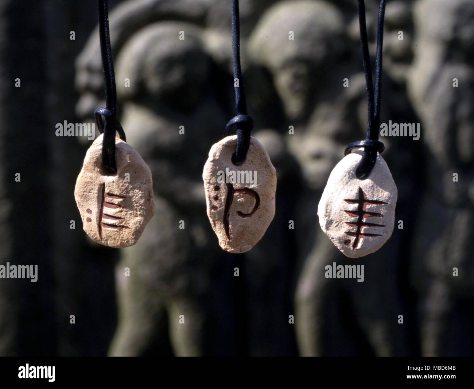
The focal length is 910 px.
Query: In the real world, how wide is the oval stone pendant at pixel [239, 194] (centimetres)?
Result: Roughly 2.0 cm.
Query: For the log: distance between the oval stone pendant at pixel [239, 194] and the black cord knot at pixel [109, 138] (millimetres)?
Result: Roughly 42 mm.
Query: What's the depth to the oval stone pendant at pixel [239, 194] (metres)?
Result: Roughly 0.273 m.
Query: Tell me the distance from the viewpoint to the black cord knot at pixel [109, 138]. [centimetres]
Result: Roughly 27.3 cm.
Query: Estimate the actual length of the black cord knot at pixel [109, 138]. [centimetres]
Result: Roughly 2.0 cm.
